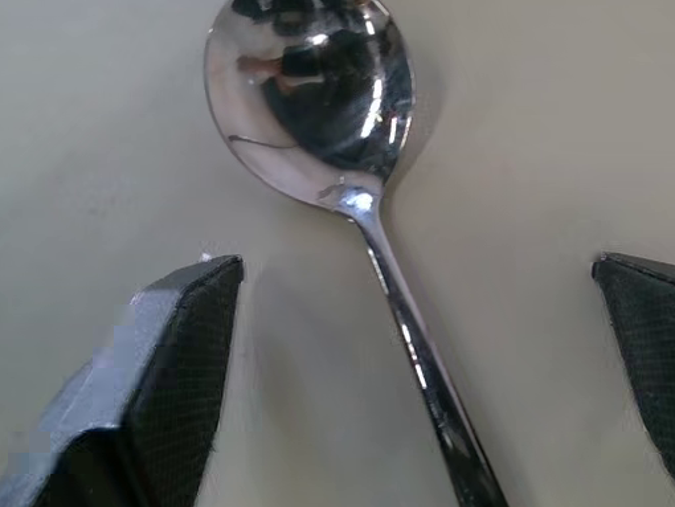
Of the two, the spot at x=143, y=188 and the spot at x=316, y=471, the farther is the spot at x=143, y=188.
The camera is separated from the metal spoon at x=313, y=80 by 108 mm.
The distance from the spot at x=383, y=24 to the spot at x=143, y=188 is 66 mm.
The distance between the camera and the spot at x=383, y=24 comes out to 106 mm.
